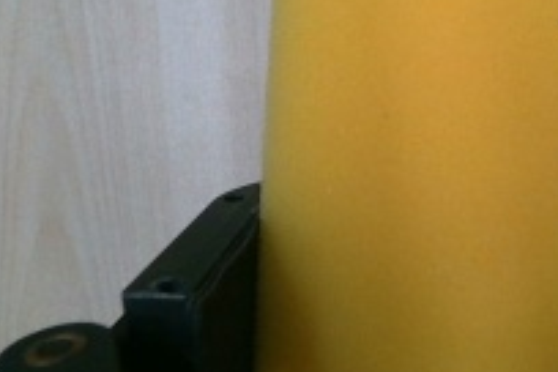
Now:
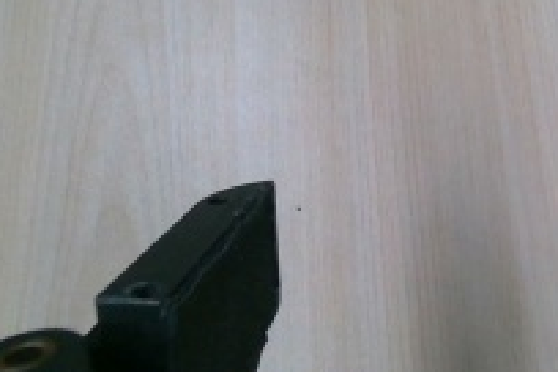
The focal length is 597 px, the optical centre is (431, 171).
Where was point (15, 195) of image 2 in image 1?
out of view
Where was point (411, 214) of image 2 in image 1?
hidden
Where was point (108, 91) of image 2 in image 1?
[35, 107]
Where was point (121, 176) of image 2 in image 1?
[56, 194]
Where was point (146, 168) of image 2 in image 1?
[80, 185]
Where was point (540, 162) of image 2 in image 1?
hidden
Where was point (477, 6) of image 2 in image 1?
hidden
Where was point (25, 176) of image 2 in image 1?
out of view
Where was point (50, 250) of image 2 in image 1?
out of view
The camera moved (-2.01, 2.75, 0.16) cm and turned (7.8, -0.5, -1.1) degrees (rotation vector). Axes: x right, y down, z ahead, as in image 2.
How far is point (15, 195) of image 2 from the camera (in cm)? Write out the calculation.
Same point in image 1: out of view, so can't triangulate
Depth by eye ≈ 17.4 cm
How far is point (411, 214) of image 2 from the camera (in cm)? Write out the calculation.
Same point in image 1: hidden, so can't triangulate
Depth by eye ≈ 17.3 cm
